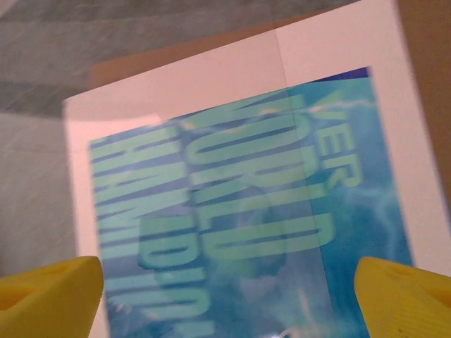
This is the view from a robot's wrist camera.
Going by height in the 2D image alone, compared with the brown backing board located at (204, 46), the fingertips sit lower.
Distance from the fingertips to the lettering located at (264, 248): 4.9 in.
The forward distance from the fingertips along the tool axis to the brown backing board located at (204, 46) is 7.6 in.
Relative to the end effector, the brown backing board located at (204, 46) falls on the left.
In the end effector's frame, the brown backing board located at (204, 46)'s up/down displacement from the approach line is 2.5 in up.
